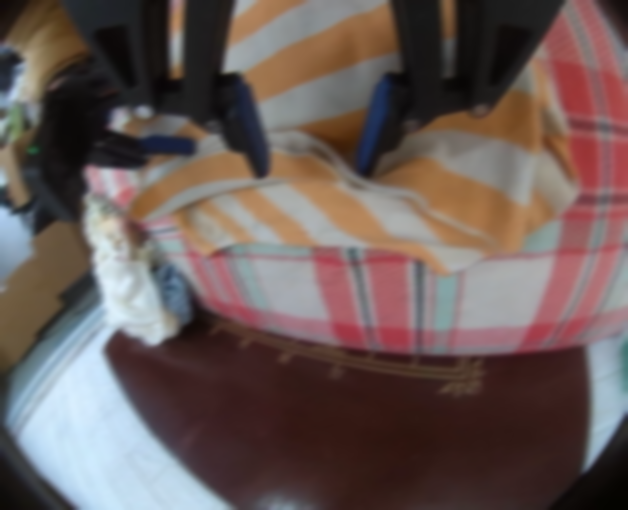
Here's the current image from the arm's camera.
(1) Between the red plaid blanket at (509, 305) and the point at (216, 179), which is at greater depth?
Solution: The point at (216, 179).
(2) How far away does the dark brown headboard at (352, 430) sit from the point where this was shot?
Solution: About 0.175 metres.
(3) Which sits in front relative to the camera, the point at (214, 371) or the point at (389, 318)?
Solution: The point at (389, 318).
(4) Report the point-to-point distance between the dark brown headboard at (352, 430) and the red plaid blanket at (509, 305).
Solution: About 0.183 metres.
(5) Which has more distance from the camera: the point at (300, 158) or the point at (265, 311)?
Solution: The point at (265, 311).
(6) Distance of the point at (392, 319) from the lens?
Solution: About 0.202 metres.
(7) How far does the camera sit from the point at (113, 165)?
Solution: About 0.184 metres.
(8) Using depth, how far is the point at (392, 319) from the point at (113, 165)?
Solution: About 0.322 metres.
